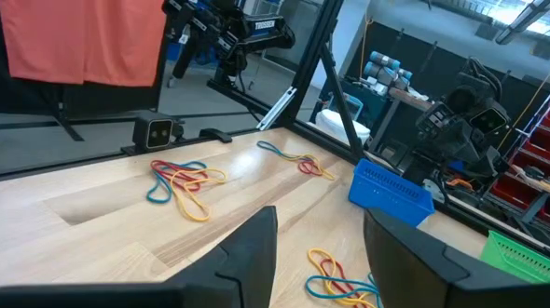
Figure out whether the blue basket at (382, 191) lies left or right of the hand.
right
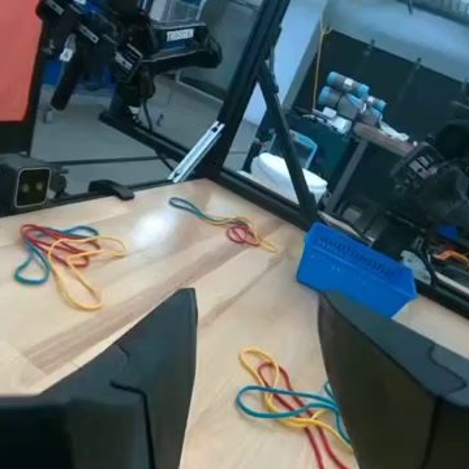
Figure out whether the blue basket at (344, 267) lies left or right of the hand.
right
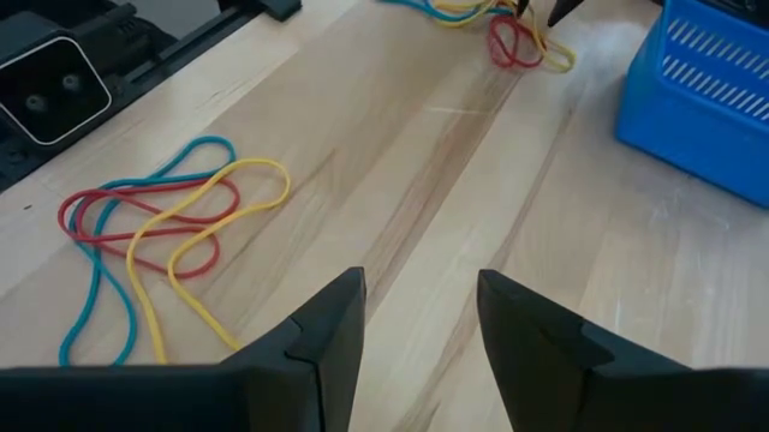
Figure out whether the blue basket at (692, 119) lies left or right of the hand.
right
